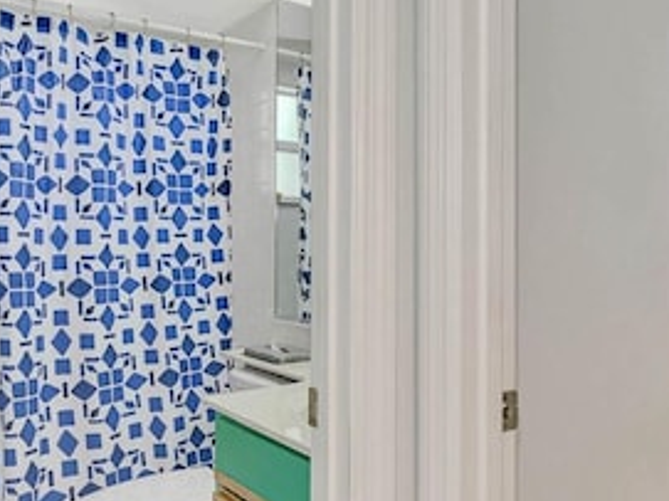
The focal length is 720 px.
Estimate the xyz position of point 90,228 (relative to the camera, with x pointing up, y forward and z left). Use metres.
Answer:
(0.08, 2.56, 0.82)

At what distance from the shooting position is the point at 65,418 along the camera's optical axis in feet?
8.29

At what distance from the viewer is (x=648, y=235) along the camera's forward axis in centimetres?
127

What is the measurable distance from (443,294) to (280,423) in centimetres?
68

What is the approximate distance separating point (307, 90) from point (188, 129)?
49 cm

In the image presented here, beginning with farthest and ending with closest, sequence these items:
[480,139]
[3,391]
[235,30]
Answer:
[235,30], [3,391], [480,139]

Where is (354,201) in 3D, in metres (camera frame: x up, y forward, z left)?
(0.07, 0.98, -0.03)

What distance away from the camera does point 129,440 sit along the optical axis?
2644 millimetres

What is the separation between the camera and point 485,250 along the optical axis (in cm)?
99

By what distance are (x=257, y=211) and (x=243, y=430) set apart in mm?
1324

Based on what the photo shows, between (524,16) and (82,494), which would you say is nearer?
(524,16)

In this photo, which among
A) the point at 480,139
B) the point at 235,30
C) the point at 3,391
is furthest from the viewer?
the point at 235,30

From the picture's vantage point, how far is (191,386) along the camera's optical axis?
2755 mm

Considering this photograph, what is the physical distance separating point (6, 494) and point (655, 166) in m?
2.20

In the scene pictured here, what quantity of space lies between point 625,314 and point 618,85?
409 millimetres

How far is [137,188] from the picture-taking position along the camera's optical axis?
2.64 metres

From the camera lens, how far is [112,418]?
2608mm

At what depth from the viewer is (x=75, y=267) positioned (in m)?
2.54

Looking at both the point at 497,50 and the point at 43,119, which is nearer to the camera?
the point at 497,50

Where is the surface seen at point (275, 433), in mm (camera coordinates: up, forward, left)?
(-364, 1458, 111)

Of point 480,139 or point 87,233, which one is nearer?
point 480,139

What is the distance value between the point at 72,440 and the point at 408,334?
1.88m

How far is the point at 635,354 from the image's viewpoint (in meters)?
1.24
